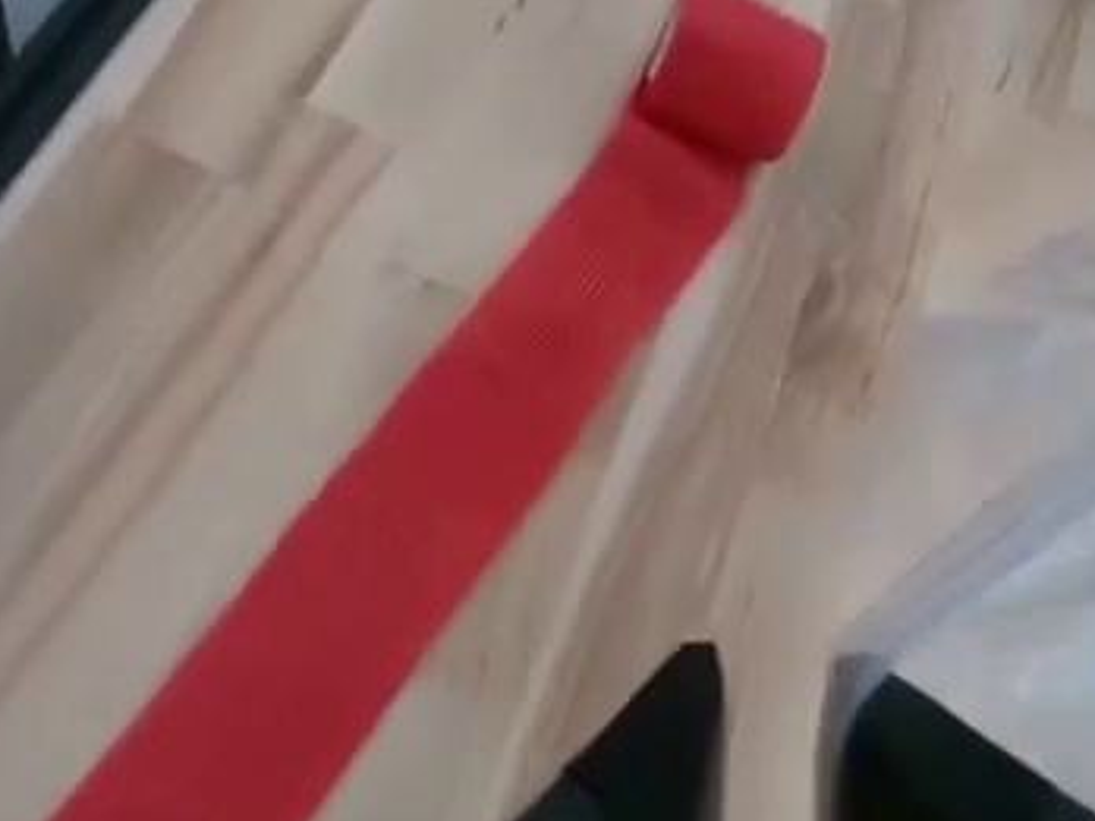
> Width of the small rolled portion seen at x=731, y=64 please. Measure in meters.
0.050 m
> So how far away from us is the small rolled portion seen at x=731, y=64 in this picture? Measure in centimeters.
32.6 cm
